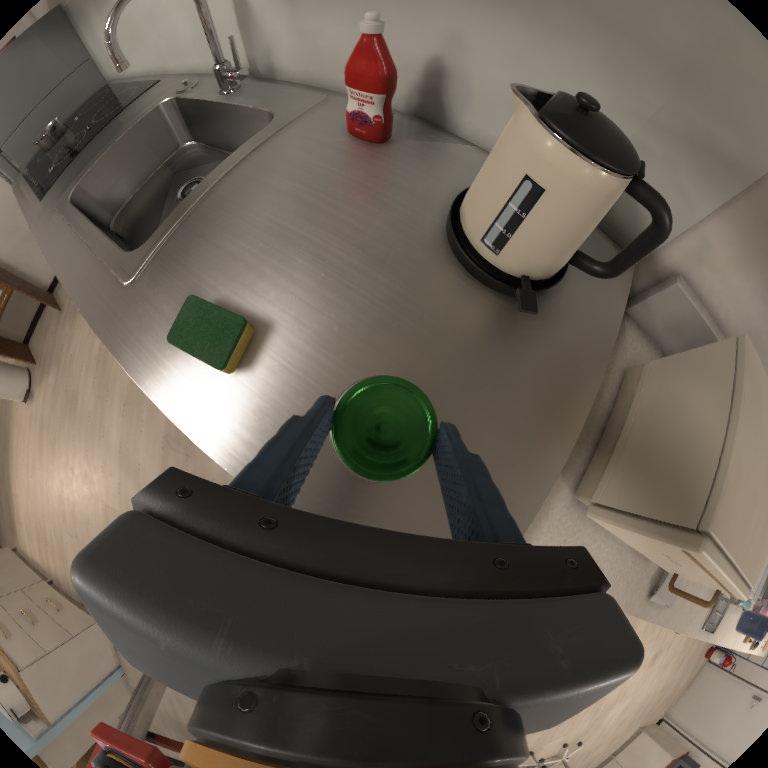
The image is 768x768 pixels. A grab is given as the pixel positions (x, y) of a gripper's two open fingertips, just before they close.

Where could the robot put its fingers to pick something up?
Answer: [[197, 368], [229, 304]]

